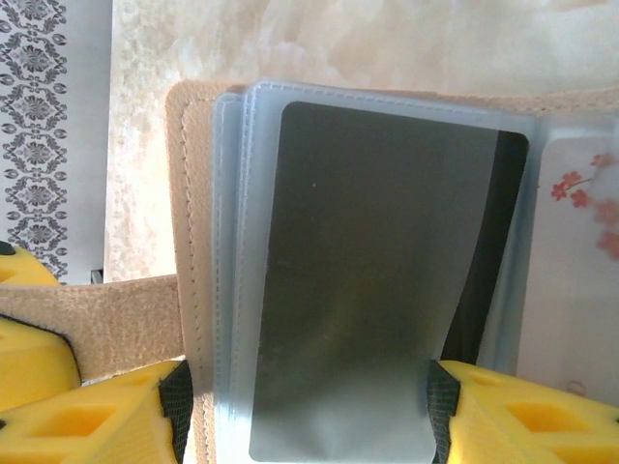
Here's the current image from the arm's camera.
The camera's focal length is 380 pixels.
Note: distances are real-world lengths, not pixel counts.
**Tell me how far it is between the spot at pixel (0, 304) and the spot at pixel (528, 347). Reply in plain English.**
approx 0.118 meters

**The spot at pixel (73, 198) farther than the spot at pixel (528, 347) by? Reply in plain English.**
That's about 0.469 meters.

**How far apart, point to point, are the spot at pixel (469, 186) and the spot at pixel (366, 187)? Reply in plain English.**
That's roughly 0.023 meters.

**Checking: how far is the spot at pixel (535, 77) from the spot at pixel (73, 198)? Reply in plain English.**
It comes to 0.620 meters.

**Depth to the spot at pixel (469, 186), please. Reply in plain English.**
It's 0.082 meters away.

